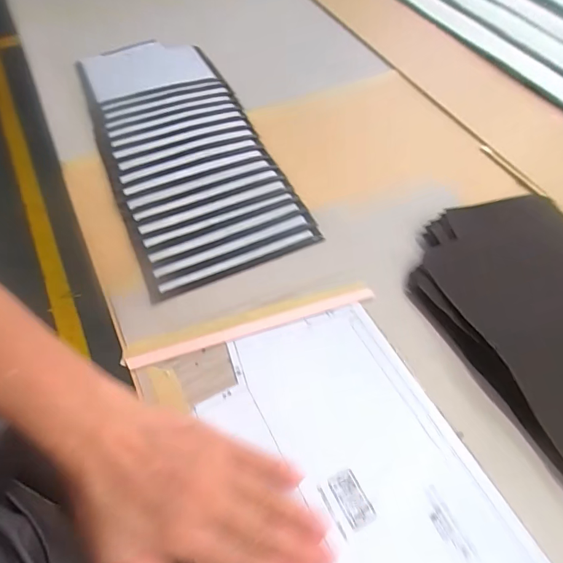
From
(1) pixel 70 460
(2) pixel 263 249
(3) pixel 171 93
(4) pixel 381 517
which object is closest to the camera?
(1) pixel 70 460

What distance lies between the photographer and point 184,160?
43.4 cm

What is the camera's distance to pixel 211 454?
10.26 inches

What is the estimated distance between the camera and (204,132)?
17.84 inches

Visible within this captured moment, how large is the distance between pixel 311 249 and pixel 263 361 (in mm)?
124

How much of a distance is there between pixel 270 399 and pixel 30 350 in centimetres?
16.7

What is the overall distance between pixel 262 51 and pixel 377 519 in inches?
45.50

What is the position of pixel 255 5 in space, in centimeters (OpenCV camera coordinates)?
(-5.7, -61.9, 88.1)

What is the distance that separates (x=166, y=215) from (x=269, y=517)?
0.28 m

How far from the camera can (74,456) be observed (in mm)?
232

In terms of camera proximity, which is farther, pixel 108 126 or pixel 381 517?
pixel 108 126

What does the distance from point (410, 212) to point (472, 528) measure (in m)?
0.27

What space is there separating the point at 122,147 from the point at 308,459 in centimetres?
37.5

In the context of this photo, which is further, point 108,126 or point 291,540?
point 108,126

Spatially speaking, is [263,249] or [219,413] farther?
[263,249]

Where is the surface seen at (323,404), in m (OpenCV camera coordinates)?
(0.032, 0.094, 0.301)

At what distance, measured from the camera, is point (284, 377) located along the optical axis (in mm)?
313

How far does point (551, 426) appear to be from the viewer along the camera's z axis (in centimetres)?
28.9

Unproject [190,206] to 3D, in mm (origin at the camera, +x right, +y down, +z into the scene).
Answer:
(-93, -77, 403)

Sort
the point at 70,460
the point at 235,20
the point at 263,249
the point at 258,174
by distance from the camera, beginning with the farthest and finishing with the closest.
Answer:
1. the point at 235,20
2. the point at 258,174
3. the point at 263,249
4. the point at 70,460

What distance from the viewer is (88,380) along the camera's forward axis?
0.822ft

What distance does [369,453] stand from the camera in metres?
0.28

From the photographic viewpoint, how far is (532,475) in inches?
11.03
